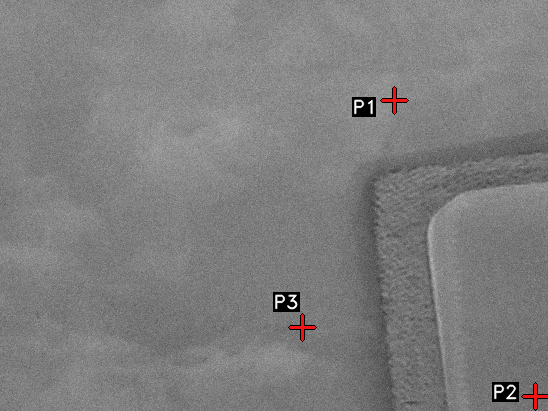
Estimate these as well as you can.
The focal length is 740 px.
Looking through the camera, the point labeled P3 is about 0.10 m away.
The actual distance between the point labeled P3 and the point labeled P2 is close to 0.03 m.
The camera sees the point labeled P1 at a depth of 0.10 m.
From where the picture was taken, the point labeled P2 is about 0.10 m away.
